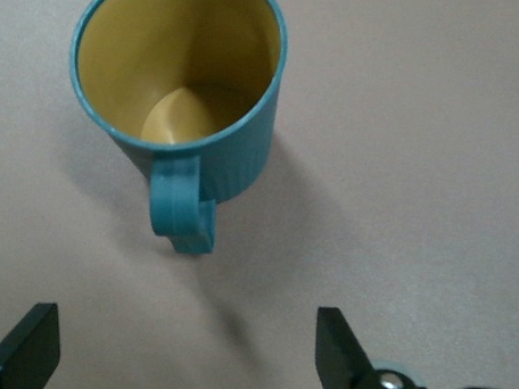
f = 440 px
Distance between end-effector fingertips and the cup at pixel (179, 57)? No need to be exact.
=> About 14 centimetres from the cup at pixel (179, 57).
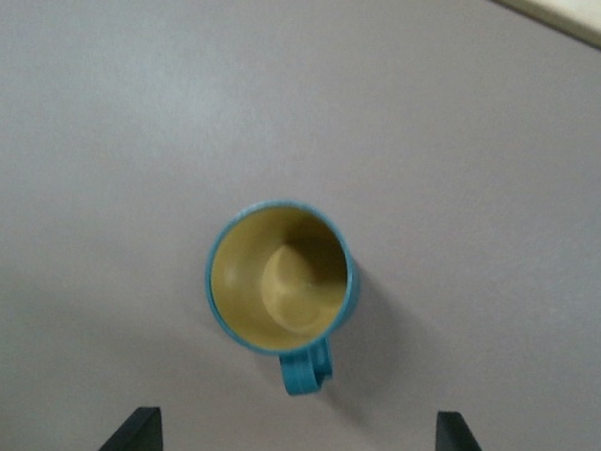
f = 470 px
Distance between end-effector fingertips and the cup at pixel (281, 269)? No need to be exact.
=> About 19 centimetres from the cup at pixel (281, 269).
